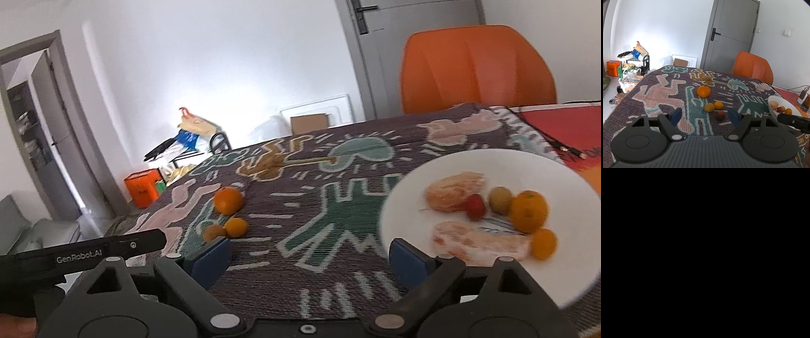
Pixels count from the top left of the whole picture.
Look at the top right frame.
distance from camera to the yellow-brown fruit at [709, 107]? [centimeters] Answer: 24 centimeters
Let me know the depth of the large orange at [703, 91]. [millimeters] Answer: 295 millimeters
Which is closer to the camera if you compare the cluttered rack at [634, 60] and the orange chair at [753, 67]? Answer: the orange chair
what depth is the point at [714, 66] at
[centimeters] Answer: 176 centimeters
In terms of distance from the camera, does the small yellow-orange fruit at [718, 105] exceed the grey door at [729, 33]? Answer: no
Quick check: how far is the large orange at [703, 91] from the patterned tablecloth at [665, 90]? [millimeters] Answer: 126 millimeters
